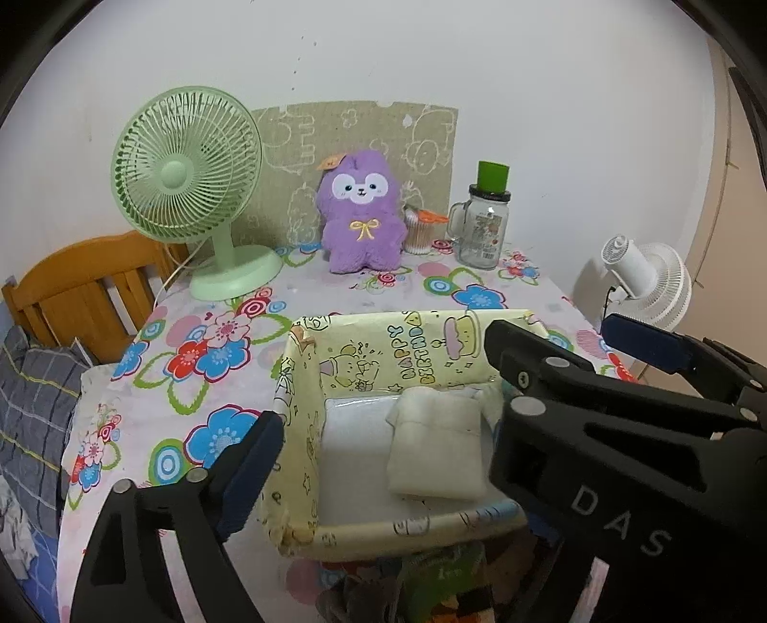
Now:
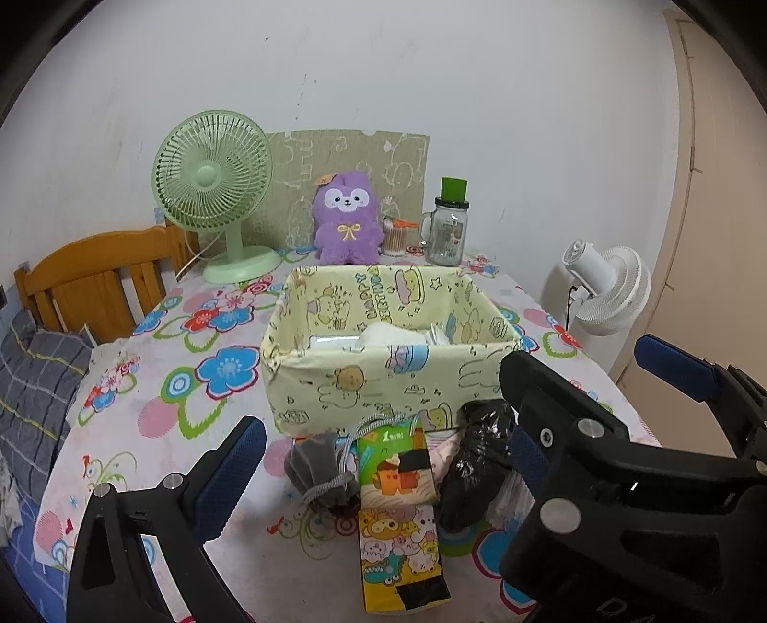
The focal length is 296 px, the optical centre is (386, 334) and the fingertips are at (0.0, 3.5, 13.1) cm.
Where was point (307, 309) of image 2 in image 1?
[319, 371]
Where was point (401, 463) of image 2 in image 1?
[460, 606]
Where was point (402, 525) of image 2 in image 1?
out of view
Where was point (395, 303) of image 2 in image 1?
[441, 359]
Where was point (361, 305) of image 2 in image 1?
[395, 364]
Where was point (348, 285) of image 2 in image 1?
[376, 341]
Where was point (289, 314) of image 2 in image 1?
[299, 405]
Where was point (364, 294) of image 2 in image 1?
[399, 351]
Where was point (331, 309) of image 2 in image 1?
[353, 370]
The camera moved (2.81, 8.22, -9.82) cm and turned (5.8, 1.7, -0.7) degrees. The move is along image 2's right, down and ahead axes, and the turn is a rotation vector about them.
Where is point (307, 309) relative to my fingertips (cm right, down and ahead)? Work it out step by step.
In image 1: (319, 371)
Lens distortion: small
With the camera's turn undone = (319, 371) rotated by (-5.8, -1.7, 0.7) degrees = (308, 401)
Shift in y = 401 - 309 = 92 px
Pixels from centre = 401 - 334 = 67 px
Depth = (focal length × move down - pixels from centre × move ahead) / shift = (296 × 8.22 - 67 × (-9.82)) / 92 = (2433.12 - (-657.94)) / 92 = 3091.06 / 92 = 33.6 cm
Right of the camera ≈ -9.2 cm
Down from the camera ≈ -3.0 cm
Offset = (right, down, depth) - fingertips = (-9.2, -3.0, 33.6) - (0.0, 3.5, 13.1) = (-9.2, -6.5, 20.5) cm
Is that point where the fingertips would close? no
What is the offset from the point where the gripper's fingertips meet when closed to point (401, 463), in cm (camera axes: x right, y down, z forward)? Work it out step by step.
In image 1: (460, 606)
Lens distortion: too large to triangulate
Estimated depth ≈ 19.9 cm
Right of the camera ≈ 1.1 cm
Down from the camera ≈ 9.3 cm
Offset = (right, down, depth) - fingertips = (1.1, 9.3, 19.9) - (0.0, 3.5, 13.1) = (1.1, 5.8, 6.8) cm
Is that point where the fingertips would close? no
